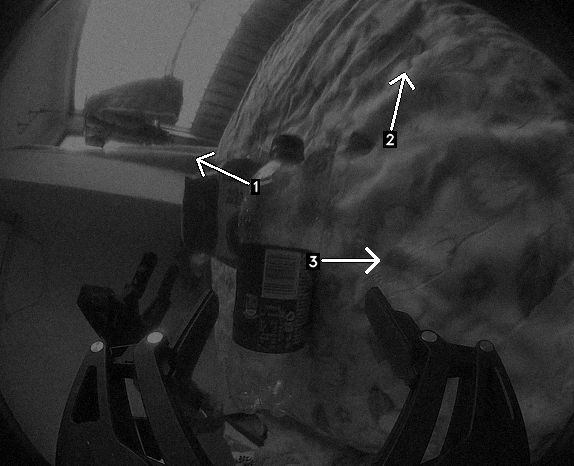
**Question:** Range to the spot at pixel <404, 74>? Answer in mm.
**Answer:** 100 millimeters

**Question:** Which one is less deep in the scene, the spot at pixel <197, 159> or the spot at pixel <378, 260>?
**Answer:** the spot at pixel <378, 260>

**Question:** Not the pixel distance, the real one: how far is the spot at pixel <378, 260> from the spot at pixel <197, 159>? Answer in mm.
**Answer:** 1557 millimeters

